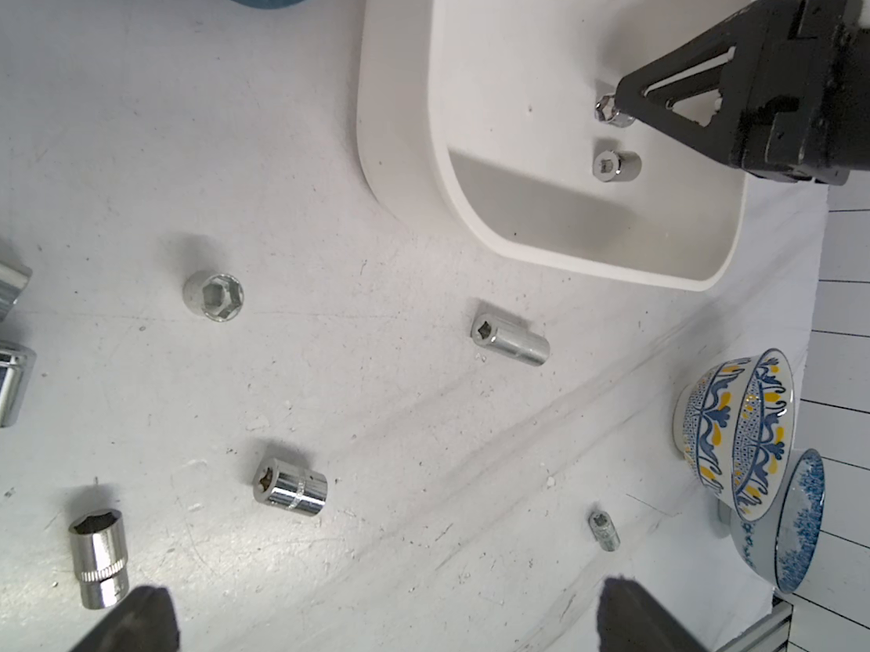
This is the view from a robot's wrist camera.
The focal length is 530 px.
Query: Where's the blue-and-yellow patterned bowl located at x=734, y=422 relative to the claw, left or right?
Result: right
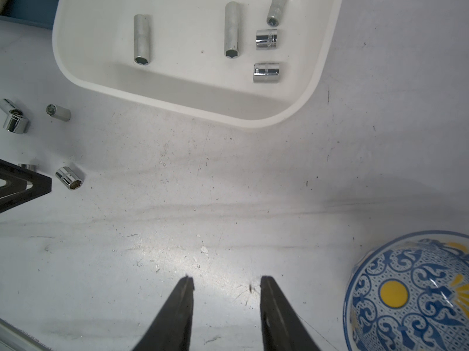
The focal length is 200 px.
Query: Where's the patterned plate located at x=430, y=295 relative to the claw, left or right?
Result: right
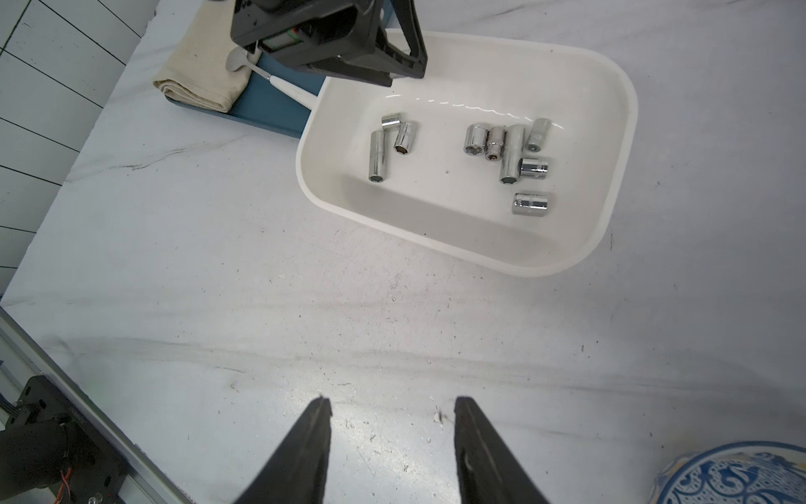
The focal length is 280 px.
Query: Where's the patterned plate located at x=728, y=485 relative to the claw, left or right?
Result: right
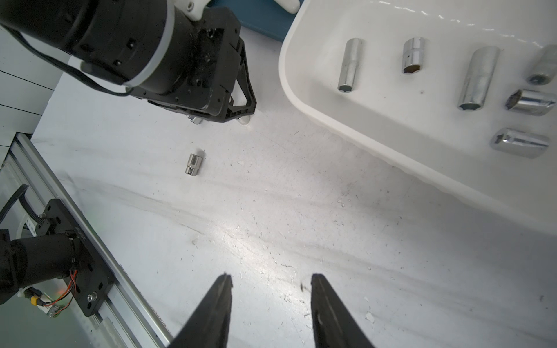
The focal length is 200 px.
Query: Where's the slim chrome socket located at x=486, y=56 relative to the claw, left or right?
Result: right
